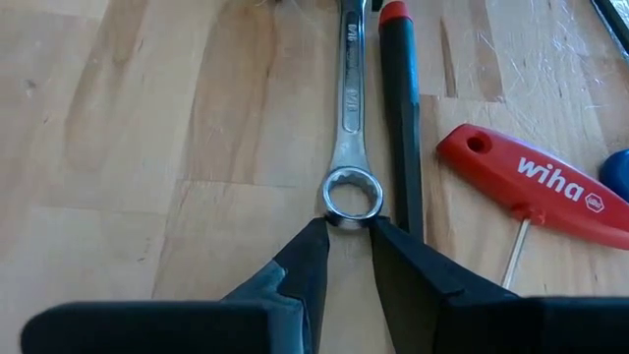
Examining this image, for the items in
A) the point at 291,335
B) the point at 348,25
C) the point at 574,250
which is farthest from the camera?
the point at 348,25

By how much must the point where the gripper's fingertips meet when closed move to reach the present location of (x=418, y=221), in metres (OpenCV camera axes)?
(0.023, -0.003, 0.000)

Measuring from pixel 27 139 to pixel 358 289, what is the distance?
0.12 metres

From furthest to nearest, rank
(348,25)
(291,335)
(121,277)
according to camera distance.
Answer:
(348,25) > (121,277) > (291,335)

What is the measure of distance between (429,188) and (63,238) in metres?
0.12

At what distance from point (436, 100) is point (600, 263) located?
0.09 metres

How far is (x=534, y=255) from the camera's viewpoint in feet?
0.38

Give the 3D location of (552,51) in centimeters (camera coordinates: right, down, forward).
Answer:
(11.2, -6.1, 15.2)

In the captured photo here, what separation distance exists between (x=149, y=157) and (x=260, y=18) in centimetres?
7.7

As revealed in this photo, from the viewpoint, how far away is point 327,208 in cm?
10.8

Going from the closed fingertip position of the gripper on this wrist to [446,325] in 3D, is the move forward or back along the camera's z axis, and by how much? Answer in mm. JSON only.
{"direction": "back", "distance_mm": 53}

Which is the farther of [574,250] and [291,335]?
[574,250]

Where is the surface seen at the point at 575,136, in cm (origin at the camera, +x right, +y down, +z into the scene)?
(11.0, -1.8, 13.6)

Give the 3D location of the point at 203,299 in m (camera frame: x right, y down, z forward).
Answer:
(-0.036, 0.038, 0.098)

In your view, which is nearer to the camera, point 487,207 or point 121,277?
point 121,277

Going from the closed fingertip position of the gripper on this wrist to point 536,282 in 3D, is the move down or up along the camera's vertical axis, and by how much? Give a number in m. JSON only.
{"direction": "down", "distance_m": 0.019}

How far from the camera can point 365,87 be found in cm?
13.3

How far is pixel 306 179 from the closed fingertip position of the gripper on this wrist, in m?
0.03

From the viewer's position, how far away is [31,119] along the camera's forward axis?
112 millimetres

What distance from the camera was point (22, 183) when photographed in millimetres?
104

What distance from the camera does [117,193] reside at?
0.11 m

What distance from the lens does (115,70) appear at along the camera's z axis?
0.401 ft

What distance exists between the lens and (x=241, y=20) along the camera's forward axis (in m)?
0.14

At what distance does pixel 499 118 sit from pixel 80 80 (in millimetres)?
168

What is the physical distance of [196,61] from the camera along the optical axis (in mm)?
128

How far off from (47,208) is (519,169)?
15.9 centimetres
